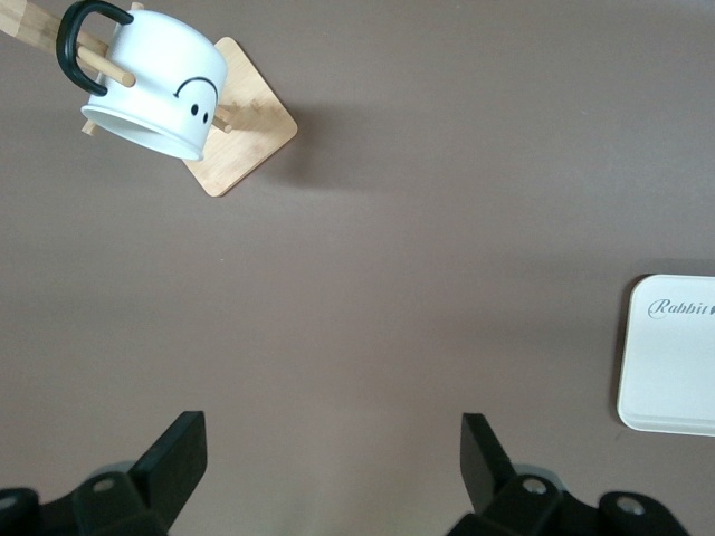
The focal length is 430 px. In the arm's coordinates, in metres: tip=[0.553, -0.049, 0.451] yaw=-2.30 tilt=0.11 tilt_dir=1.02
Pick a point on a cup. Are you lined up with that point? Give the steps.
Cup: at (164, 112)
Going straight down, the gripper lands at: (388, 281)
Error right in the image: about -0.153 m
Error up in the image: about 0.168 m
Image right, in the arm's axes = (cos(yaw), sin(yaw)) = (cos(-2.30), sin(-2.30)) = (-0.666, -0.746)
Image up, in the arm's axes = (-sin(yaw), cos(yaw)) = (0.746, -0.666)
Move = error right * image right + error up * image up = -0.153 * (-0.666, -0.746) + 0.168 * (0.746, -0.666) = (0.227, 0.002) m
Target = tip + move = (0.553, -0.049) + (0.227, 0.002) = (0.780, -0.047) m
Length of the move = sqrt(0.227^2 + 0.002^2) = 0.227 m
Lined up (within 0.02 m)? 0.227 >= 0.02, so no
